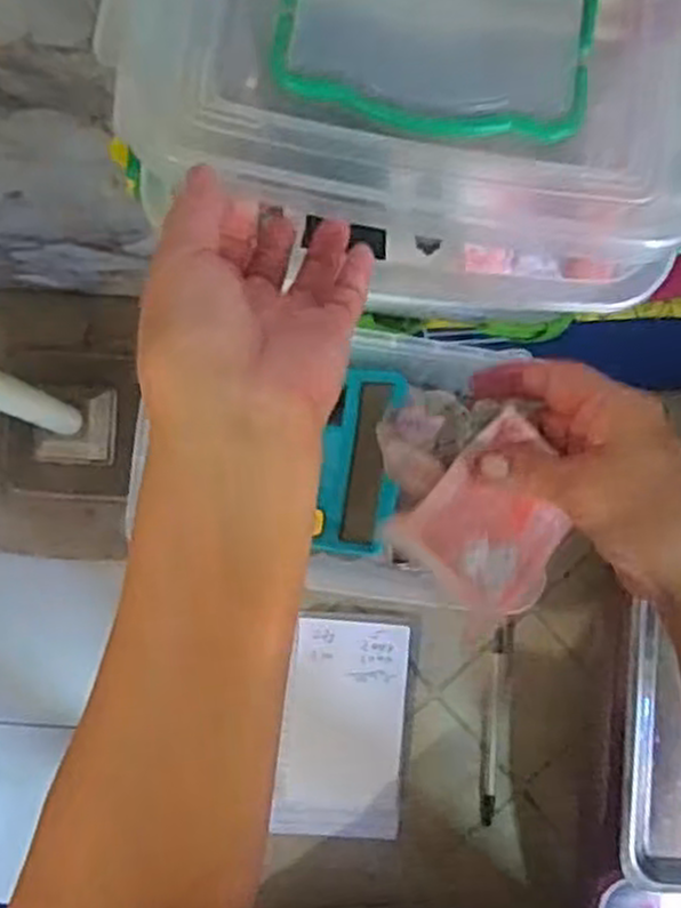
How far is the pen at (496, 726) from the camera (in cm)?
62.0
